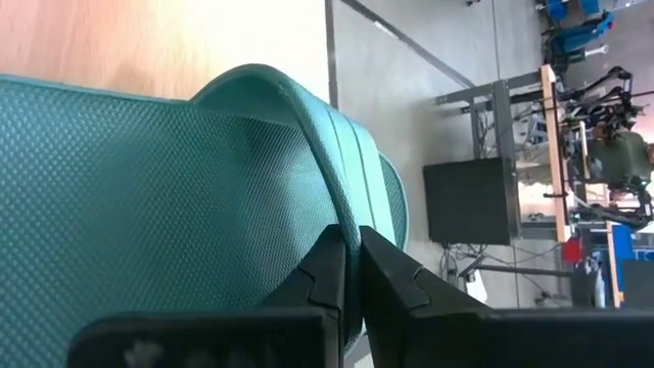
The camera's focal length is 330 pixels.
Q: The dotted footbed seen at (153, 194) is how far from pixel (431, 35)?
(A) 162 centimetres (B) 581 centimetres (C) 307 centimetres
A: (C)
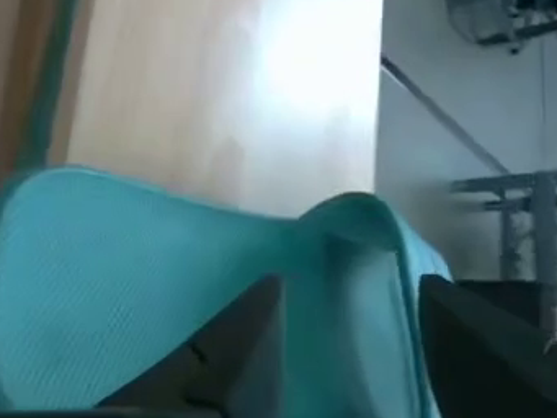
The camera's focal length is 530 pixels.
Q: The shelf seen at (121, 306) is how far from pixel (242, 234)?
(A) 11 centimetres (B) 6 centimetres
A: (B)
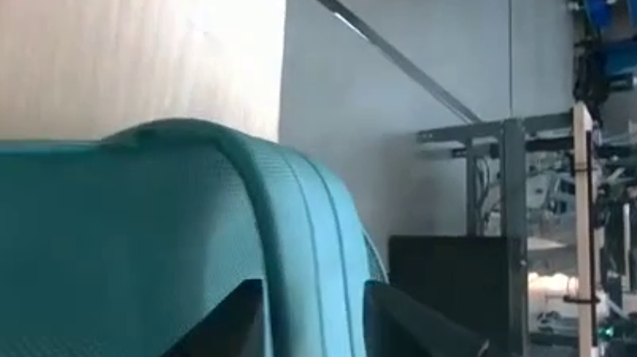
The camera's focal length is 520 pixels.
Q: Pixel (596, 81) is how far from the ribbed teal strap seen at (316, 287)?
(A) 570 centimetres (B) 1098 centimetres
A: (A)
